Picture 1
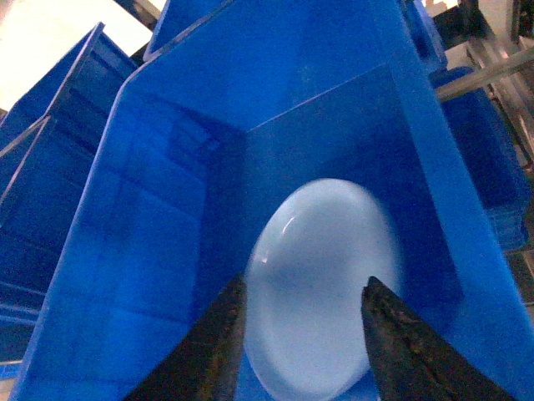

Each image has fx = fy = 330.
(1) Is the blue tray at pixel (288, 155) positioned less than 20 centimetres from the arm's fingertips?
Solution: no
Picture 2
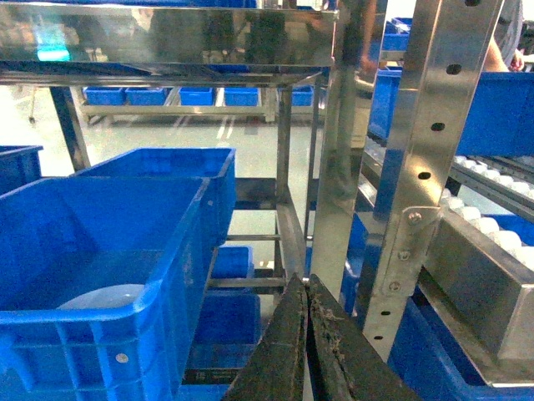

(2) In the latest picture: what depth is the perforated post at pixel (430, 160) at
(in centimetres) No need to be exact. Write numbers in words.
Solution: thirty-two centimetres
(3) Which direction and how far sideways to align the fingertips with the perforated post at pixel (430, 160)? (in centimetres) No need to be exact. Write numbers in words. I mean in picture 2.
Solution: fourteen centimetres right
